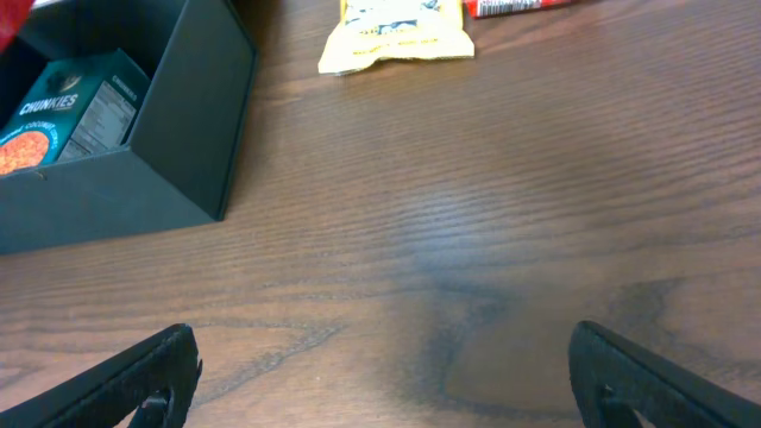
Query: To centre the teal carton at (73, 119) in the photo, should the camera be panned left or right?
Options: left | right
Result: left
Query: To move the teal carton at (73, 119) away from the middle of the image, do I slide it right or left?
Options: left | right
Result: left
